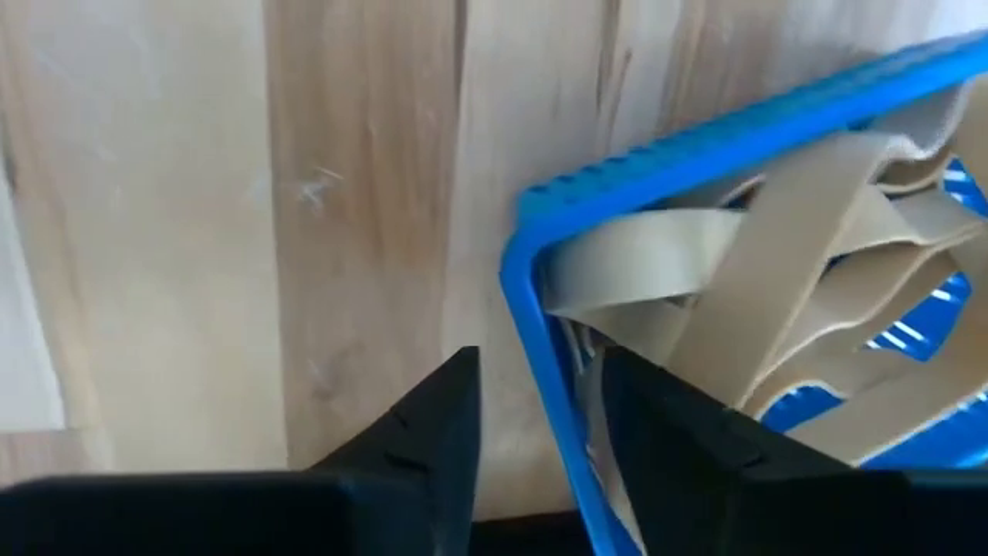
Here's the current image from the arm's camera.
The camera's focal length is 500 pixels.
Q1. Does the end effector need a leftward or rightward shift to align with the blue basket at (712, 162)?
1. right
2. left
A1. 1

